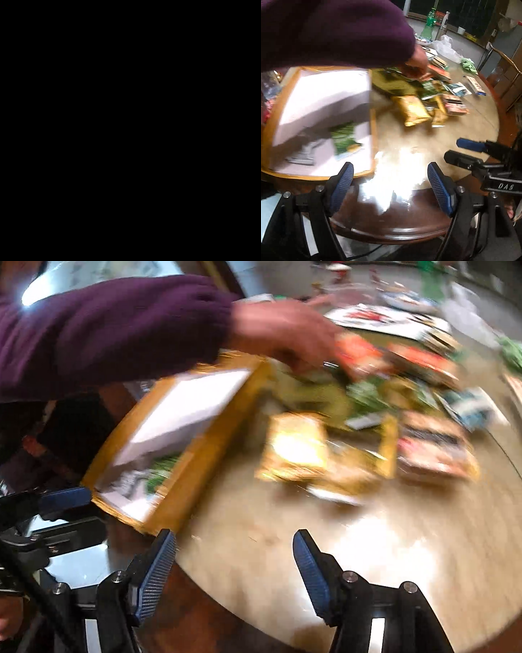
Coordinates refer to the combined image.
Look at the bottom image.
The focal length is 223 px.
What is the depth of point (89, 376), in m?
0.157
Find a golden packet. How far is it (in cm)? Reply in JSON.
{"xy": [294, 447], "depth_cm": 17.4}
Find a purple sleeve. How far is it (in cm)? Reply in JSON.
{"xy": [93, 328], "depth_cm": 12.8}
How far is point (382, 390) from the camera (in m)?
0.167
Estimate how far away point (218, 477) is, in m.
0.271
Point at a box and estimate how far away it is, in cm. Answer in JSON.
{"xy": [179, 483], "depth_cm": 20.6}
